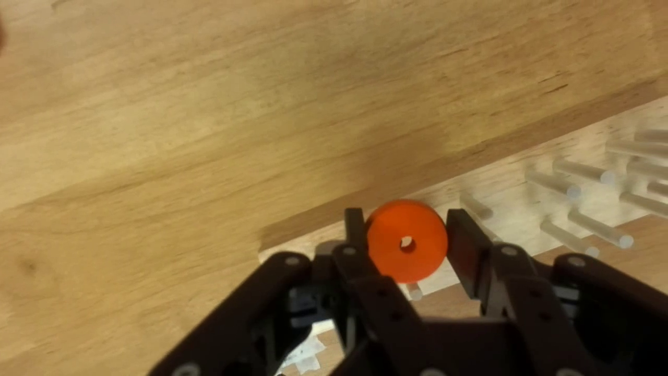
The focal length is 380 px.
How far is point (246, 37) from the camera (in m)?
0.183
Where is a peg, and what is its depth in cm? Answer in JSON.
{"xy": [601, 230], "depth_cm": 16.9}
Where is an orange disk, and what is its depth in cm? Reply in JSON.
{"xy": [407, 257], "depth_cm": 16.1}
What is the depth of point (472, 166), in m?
0.189
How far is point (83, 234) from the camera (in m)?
0.203
